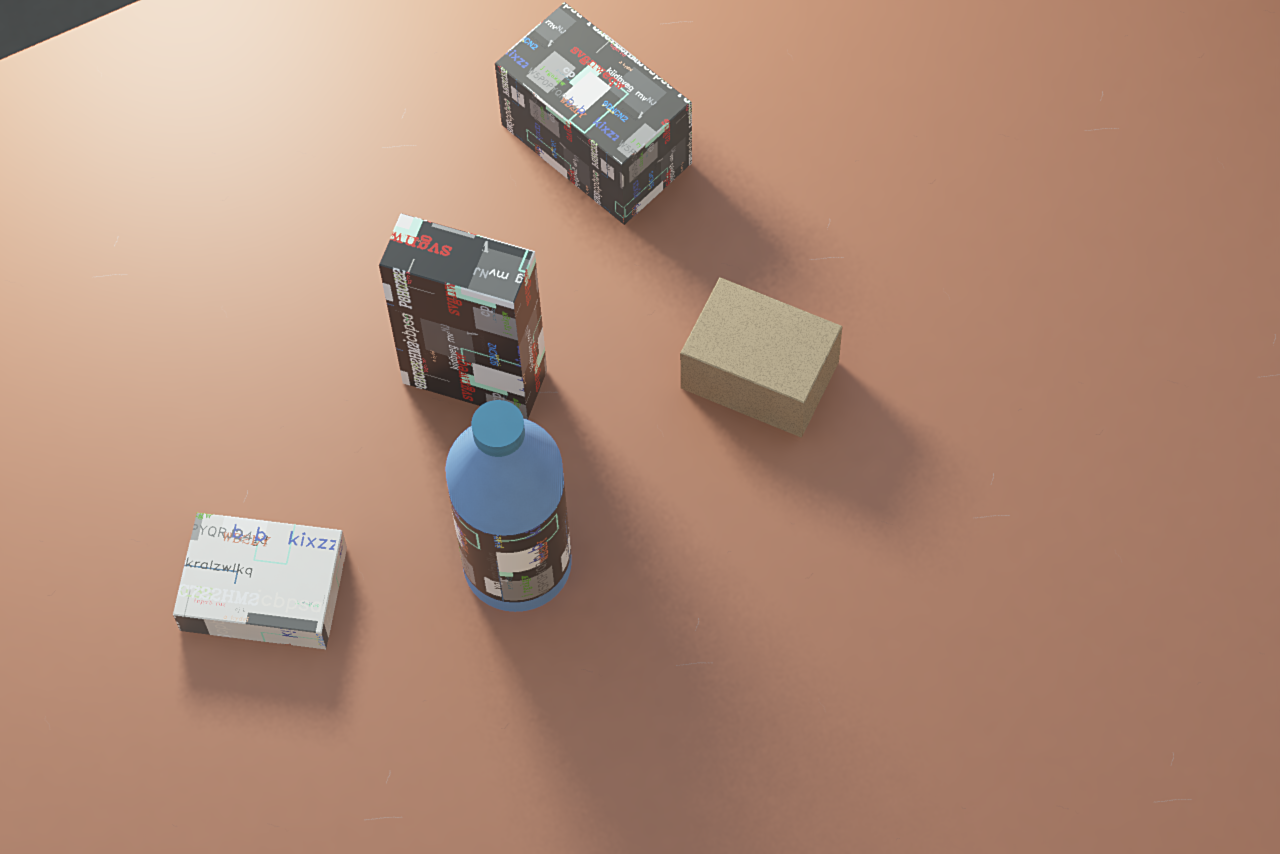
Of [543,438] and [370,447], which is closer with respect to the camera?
[543,438]

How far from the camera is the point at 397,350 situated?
5.909ft

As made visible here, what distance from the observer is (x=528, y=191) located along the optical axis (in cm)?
190.7

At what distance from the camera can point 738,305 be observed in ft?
5.930

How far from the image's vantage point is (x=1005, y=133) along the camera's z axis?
192.1 cm

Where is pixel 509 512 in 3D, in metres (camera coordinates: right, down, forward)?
(-0.076, 0.050, 1.645)

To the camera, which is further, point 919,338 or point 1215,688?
point 919,338

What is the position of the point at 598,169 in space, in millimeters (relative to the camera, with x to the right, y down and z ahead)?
(-27, -170, 1858)

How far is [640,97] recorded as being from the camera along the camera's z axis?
184.7 cm

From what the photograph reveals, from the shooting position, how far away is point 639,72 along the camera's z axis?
1855 millimetres

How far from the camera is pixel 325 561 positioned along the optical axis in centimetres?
175.8

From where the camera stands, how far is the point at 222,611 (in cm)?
174.5

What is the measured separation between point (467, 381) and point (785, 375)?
204mm

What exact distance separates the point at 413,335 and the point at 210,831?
33.1cm

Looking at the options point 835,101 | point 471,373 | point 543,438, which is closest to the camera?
point 543,438

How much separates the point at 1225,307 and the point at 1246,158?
117mm

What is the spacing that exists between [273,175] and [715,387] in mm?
347
